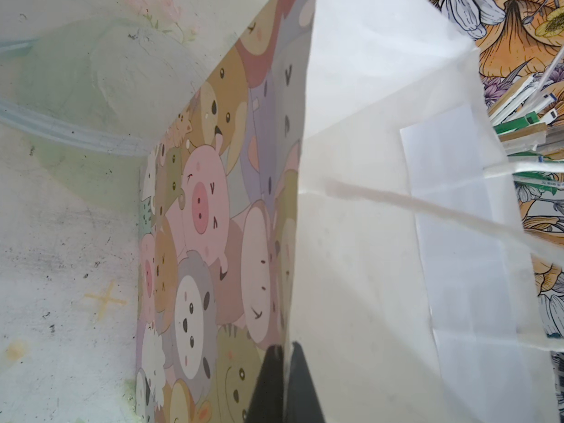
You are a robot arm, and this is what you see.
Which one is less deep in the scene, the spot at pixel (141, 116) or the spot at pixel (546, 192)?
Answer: The spot at pixel (141, 116).
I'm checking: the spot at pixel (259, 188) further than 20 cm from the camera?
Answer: No.
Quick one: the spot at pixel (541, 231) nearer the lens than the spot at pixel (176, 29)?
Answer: No.
